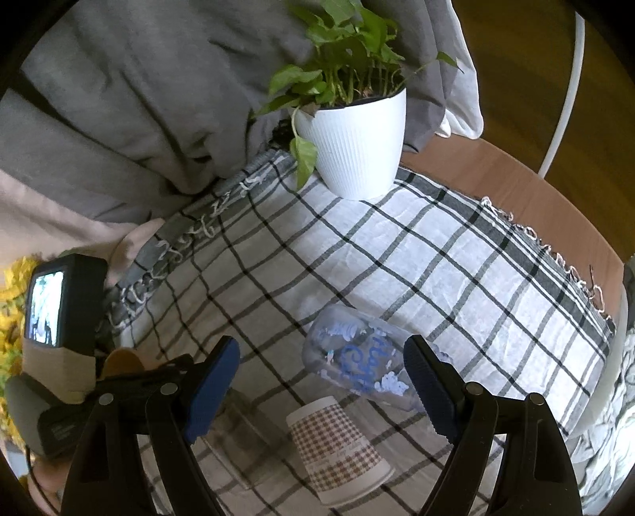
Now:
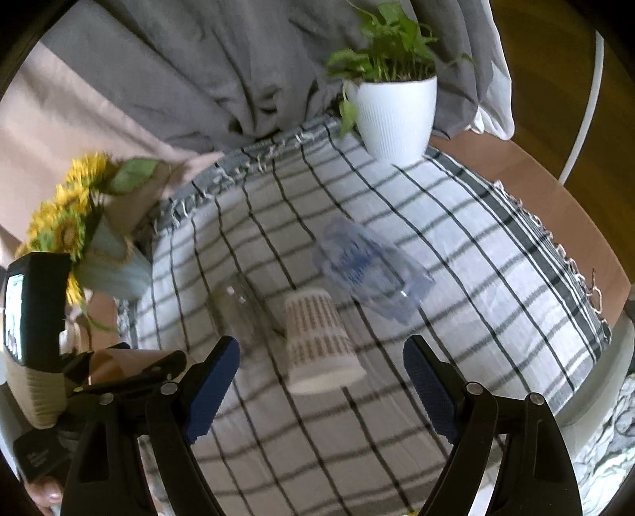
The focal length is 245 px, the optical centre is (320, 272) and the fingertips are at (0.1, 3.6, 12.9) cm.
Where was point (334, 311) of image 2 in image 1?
[345, 420]
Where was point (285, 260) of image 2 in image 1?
[265, 353]
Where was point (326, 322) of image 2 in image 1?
[341, 438]
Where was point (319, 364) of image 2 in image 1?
[348, 487]
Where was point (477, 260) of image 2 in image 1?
[483, 304]
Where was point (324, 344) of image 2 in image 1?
[347, 465]
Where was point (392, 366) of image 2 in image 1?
[418, 446]
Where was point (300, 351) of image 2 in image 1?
[323, 478]
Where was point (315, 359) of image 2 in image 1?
[341, 484]
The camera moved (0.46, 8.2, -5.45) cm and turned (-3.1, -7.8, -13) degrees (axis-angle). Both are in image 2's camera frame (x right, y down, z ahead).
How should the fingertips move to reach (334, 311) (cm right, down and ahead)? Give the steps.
In image 1: (345, 420)
Lens distortion: too large to triangulate
Depth ≈ 24.0 cm
Right of the camera = (x − centre x) × depth ÷ focal length = (334 − 320) × 24.0 ÷ 245 = 1.4 cm
Down from the camera = (y − centre y) × depth ÷ focal length = (311 − 272) × 24.0 ÷ 245 = 3.8 cm
From the fingertips = (right, down, depth) − fingertips = (1.4, 3.8, 24.0) − (0.1, 3.6, 12.9) = (1.3, 0.2, 11.1) cm
Would the fingertips close on that exact spot? no
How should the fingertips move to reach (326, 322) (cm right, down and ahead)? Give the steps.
In image 1: (341, 438)
Lens distortion: too large to triangulate
Depth ≈ 22.1 cm
Right of the camera = (x − centre x) × depth ÷ focal length = (326 − 320) × 22.1 ÷ 245 = 0.5 cm
Down from the camera = (y − centre y) × depth ÷ focal length = (322 − 272) × 22.1 ÷ 245 = 4.5 cm
From the fingertips = (right, down, depth) − fingertips = (0.5, 4.5, 22.1) − (0.1, 3.6, 12.9) = (0.4, 0.9, 9.2) cm
Would the fingertips close on that exact spot? no
